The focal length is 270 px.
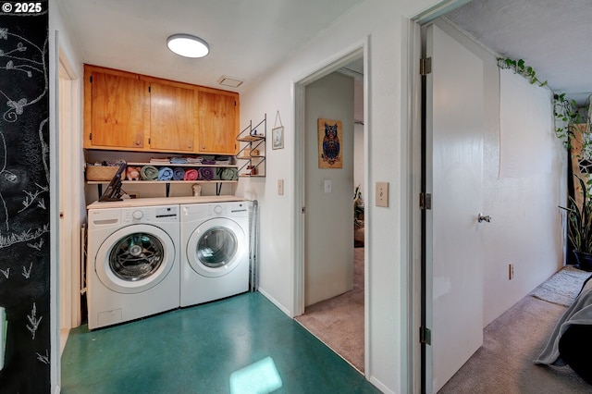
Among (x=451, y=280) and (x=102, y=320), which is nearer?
(x=451, y=280)

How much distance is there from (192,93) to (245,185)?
3.81ft

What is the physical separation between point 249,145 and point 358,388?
2392 mm

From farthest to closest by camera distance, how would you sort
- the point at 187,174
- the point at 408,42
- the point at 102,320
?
the point at 187,174, the point at 102,320, the point at 408,42

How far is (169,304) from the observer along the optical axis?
242cm

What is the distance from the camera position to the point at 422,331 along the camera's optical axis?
4.69 ft

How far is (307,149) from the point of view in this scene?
2.48 meters

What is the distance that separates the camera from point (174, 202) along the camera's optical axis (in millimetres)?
2541

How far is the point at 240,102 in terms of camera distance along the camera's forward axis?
321 centimetres

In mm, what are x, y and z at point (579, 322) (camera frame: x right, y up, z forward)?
(1572, -695, 1482)

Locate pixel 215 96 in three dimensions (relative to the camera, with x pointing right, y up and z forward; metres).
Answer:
(-0.94, 1.16, 3.10)

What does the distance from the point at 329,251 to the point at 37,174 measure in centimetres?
218

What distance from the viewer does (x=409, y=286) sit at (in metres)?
1.39

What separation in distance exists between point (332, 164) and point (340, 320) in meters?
1.42

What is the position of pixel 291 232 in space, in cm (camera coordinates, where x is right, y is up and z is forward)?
(-4, -30, 228)

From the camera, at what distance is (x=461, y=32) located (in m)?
1.80

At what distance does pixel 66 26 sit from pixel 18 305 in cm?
172

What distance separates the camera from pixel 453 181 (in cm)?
152

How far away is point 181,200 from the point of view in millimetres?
2688

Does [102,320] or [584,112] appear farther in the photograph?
[584,112]

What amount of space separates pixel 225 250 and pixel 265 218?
0.55 meters

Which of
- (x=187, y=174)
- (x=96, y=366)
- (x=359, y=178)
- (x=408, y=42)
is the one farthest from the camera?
(x=359, y=178)
